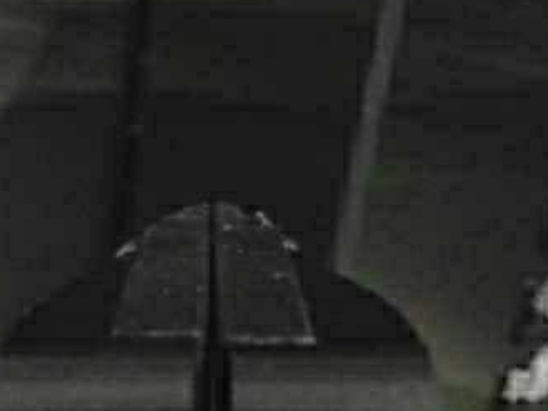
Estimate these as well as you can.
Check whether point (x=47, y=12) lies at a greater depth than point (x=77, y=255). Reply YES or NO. NO.
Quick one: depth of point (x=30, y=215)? 28.6 cm.
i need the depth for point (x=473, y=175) 29.3 cm.
